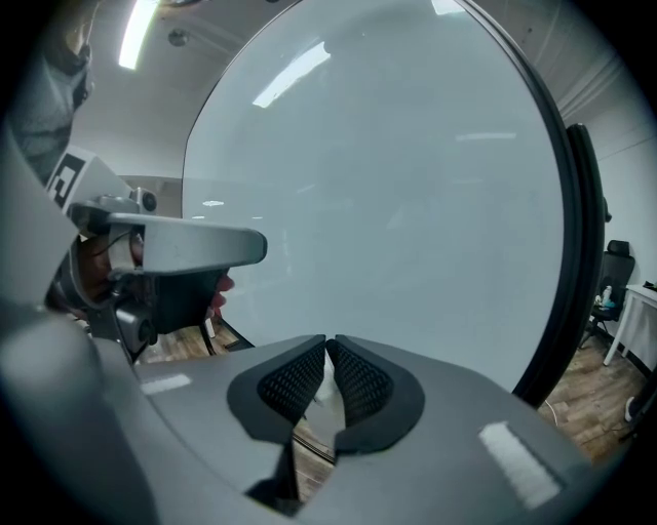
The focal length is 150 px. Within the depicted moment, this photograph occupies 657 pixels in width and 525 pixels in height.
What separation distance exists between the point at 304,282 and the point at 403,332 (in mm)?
117

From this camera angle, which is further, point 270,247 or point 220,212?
point 220,212

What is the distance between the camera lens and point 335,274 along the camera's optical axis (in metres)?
0.15

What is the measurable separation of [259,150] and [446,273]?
27.3cm

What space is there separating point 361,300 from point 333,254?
52 millimetres

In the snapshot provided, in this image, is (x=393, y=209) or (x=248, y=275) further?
(x=248, y=275)

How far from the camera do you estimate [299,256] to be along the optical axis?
17.6 cm

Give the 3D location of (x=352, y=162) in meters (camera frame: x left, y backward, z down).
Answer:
(-0.020, -0.120, -0.085)

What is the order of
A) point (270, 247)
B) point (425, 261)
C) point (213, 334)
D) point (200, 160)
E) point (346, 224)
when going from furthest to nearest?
point (213, 334)
point (200, 160)
point (270, 247)
point (346, 224)
point (425, 261)

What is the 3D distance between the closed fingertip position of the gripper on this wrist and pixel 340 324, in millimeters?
58

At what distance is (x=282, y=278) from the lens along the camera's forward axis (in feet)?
0.66

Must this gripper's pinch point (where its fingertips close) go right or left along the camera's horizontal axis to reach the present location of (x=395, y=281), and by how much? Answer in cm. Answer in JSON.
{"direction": "right", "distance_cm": 6.0}

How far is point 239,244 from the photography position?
0.09 meters

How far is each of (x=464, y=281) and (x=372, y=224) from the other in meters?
0.08

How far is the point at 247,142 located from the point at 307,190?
177 mm

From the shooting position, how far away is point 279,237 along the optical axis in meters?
0.19

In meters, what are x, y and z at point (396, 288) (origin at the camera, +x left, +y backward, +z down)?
(-0.055, -0.120, 0.023)

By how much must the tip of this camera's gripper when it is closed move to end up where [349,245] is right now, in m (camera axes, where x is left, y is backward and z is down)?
(-0.025, -0.031, -0.067)

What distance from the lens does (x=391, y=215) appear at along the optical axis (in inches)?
4.40

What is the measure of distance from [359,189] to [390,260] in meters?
0.07

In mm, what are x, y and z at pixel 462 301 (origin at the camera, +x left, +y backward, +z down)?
(-95, -89, 30)

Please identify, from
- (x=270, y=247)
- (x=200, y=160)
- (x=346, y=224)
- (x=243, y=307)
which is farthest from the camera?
(x=200, y=160)

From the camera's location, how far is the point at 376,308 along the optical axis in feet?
0.44

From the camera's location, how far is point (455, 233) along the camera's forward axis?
87 millimetres

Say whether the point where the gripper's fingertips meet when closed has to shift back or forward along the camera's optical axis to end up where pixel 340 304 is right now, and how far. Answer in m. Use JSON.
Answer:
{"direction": "forward", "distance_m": 0.048}

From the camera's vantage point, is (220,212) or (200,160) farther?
(200,160)

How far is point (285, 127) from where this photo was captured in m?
0.16
